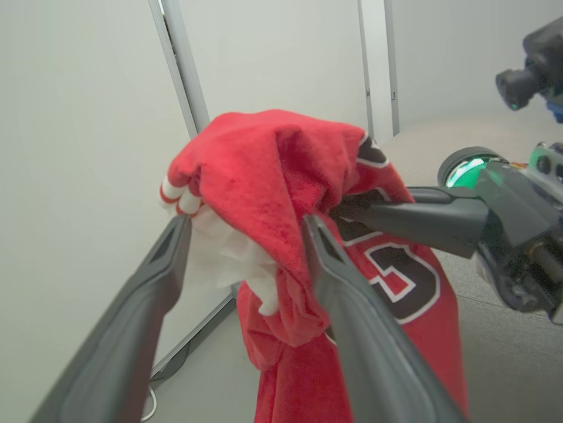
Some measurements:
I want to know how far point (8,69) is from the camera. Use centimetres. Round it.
I'd say 40 cm.
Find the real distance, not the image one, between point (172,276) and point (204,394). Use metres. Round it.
The distance is about 0.75 m.
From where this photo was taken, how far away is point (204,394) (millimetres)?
Close to 683 mm.
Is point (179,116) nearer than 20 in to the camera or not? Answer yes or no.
No.
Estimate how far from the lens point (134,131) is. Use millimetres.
Roughly 582 mm from the viewpoint.
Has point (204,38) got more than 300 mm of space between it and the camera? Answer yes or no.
Yes.
